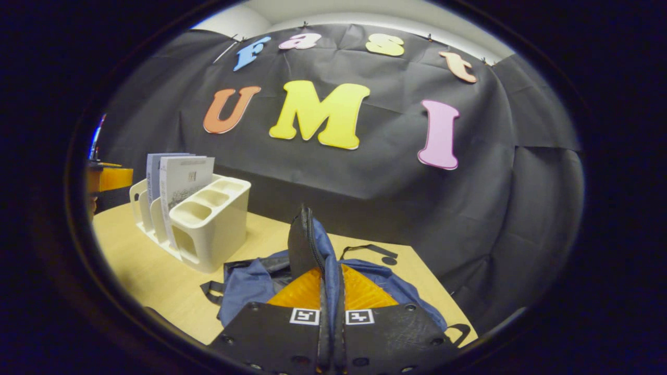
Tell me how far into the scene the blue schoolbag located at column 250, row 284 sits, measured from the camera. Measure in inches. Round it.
About 10 in.

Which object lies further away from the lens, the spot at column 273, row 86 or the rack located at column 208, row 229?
The spot at column 273, row 86.

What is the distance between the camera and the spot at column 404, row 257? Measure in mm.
About 553 mm.

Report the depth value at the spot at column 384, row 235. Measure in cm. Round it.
About 65 cm.

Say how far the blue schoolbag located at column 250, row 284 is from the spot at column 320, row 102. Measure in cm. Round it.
About 71 cm.

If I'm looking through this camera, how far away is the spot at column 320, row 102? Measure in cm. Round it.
About 58 cm.

